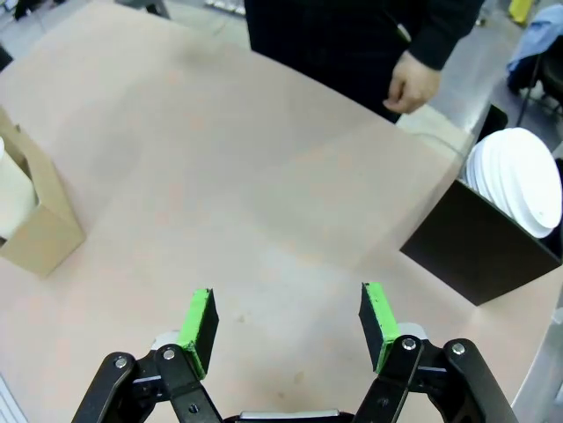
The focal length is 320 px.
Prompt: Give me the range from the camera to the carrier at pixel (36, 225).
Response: 27.2 cm

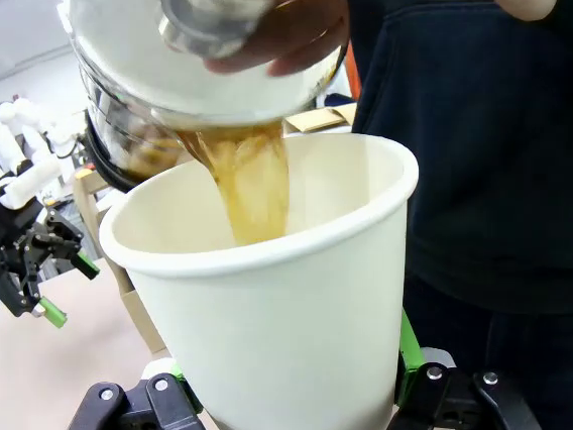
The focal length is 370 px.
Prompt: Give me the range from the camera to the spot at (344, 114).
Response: 169.7 cm

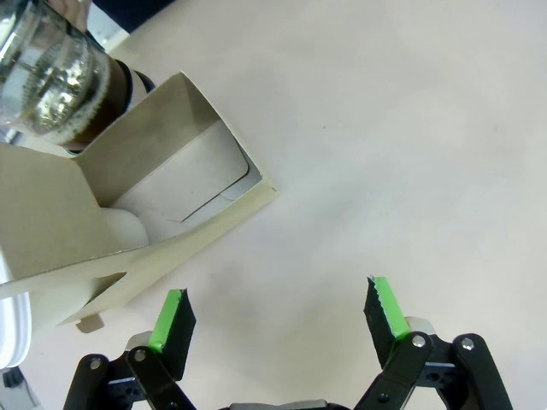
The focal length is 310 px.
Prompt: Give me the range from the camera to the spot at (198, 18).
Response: 27.0 cm

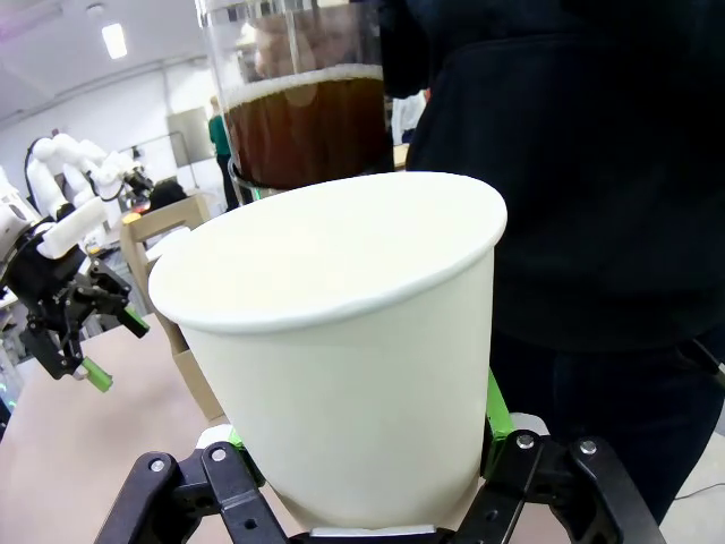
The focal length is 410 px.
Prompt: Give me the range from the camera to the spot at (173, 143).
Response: 543.2 cm

